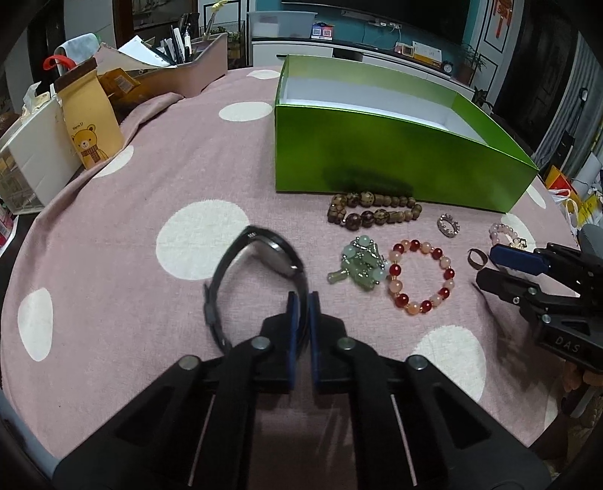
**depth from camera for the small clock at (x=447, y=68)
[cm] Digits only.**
138.9

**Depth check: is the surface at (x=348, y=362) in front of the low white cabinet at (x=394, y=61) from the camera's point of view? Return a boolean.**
true

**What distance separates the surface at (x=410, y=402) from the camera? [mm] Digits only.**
53

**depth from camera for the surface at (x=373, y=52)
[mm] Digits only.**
1287

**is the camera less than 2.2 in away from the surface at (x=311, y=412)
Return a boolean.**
false

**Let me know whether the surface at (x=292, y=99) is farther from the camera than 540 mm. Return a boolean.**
false

